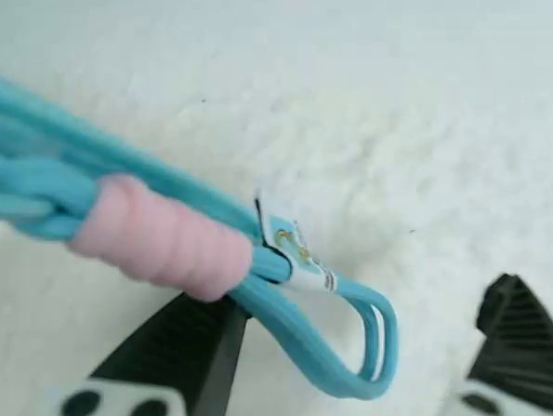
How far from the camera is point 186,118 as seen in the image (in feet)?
0.987

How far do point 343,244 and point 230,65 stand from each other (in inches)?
6.69

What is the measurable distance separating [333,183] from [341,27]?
136mm

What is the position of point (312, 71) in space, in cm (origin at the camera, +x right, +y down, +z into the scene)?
(2.6, -9.7, 29.9)

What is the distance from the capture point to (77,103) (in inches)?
12.98

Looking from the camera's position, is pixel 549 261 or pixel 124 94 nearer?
pixel 549 261

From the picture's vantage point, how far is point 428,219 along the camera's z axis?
9.11 inches

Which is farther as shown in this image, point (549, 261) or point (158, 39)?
point (158, 39)

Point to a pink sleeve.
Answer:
[166,240]

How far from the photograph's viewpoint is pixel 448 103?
0.264 metres

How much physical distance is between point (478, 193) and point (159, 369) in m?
0.203

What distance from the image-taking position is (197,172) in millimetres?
277

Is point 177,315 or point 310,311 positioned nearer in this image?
point 177,315

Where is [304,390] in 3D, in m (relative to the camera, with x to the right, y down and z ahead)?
(0.013, 0.088, 0.204)

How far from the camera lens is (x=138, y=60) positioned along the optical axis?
1.121ft

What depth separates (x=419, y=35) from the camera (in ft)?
0.967

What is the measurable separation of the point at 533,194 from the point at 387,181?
0.250 feet

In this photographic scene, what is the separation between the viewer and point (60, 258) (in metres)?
0.266
